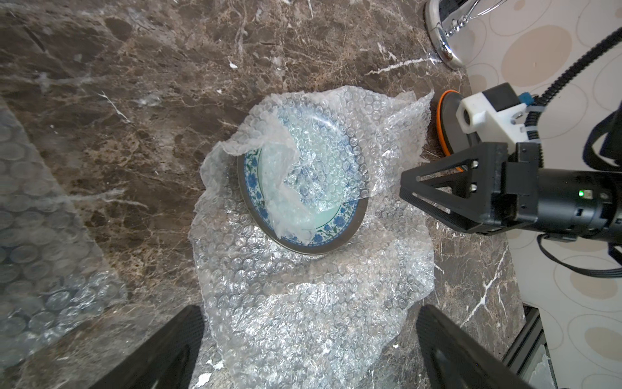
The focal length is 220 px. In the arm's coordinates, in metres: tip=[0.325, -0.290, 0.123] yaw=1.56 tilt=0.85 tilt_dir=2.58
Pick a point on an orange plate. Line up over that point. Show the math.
Orange plate: pixel (442, 128)
Where the gripper would land: (242, 283)
Error right in the image ≈ 0.305 m
Error up in the image ≈ 0.206 m
Image right, in the arm's axes = (cos(yaw), sin(yaw)) = (cos(1.56), sin(1.56)) = (0.011, 1.000)
Image up, in the arm's axes = (-sin(yaw), cos(yaw)) = (-1.000, 0.011)
Move = error right × image right + error up × image up = 0.305 × (0.011, 1.000) + 0.206 × (-1.000, 0.011) = (-0.203, 0.307) m
New position = tip + move = (0.325, -0.290) + (-0.203, 0.307) = (0.122, 0.017) m
Length of the move = √((-0.203)² + 0.307²) = 0.368 m
Lined up to begin with (within 0.02 m)? 0.368 ≥ 0.02, so no
